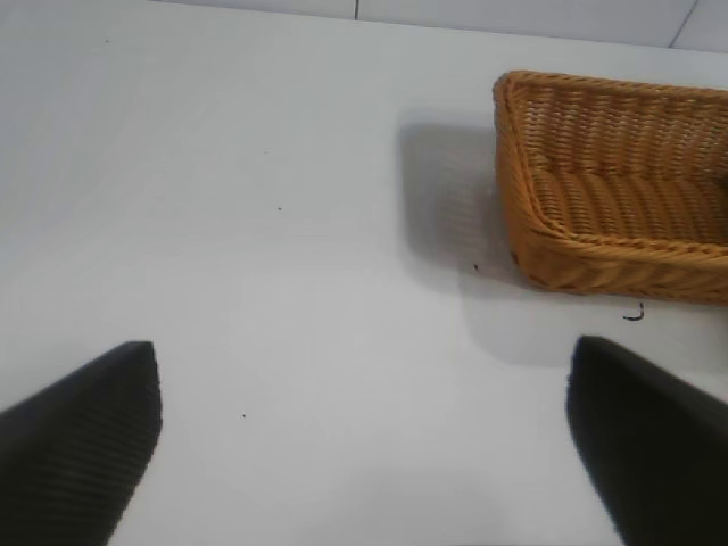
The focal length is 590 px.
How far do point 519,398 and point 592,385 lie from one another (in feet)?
0.84

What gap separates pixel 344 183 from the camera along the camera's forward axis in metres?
0.46

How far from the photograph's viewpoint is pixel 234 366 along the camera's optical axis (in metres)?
0.35

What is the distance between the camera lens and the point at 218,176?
0.45 meters

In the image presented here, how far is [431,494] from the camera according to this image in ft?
1.03

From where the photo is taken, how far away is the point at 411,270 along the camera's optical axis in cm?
41.1

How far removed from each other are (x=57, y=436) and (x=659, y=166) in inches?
19.89

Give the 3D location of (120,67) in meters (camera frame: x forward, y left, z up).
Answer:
(0.517, 0.219, 0.166)

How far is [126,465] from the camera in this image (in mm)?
109

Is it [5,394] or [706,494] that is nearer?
[706,494]

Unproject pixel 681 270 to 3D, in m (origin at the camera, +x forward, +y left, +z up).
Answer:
(0.358, -0.188, -0.007)

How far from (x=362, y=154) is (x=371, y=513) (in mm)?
280

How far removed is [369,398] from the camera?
345 mm

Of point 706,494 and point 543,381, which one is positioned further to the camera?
point 543,381

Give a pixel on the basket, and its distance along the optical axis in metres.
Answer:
[536, 226], 0.350 metres

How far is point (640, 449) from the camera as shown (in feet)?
0.32

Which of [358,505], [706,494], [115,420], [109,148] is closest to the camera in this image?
[706,494]

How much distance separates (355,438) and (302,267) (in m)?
0.12
